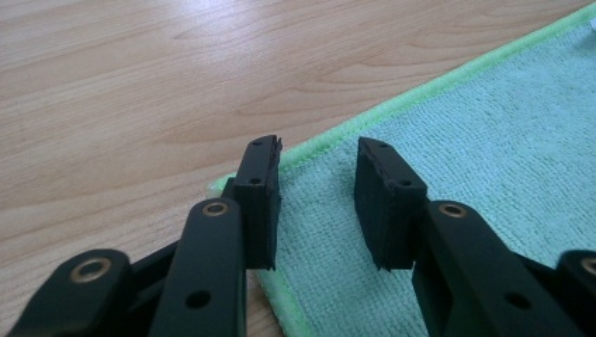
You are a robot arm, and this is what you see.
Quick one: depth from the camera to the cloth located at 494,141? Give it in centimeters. roughly 12.6cm
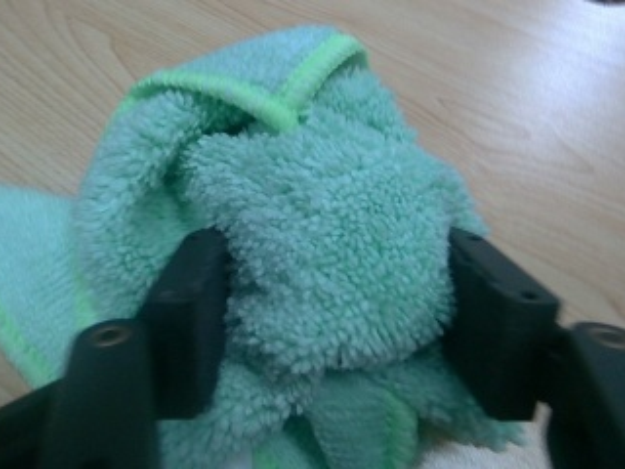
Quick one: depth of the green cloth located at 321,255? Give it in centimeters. roughly 8.3cm
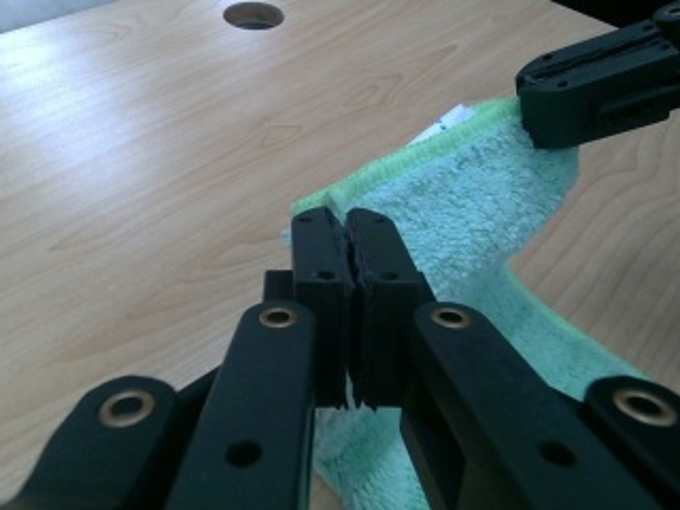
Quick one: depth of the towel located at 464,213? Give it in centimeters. roughly 12.5cm
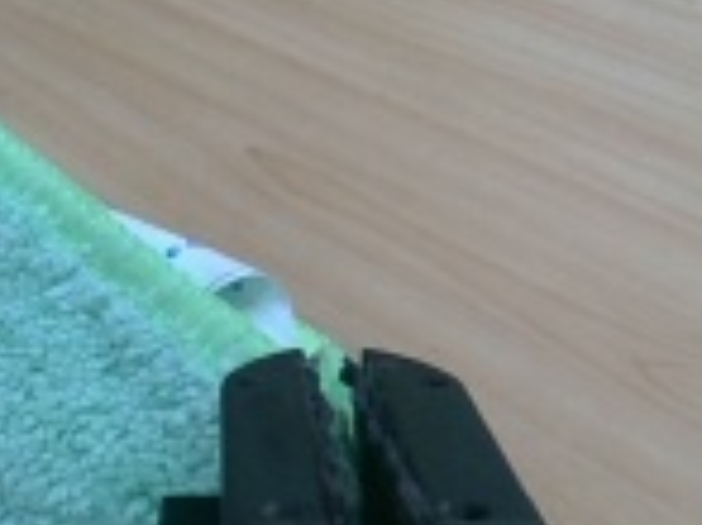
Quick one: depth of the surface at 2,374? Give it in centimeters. roughly 10.7cm
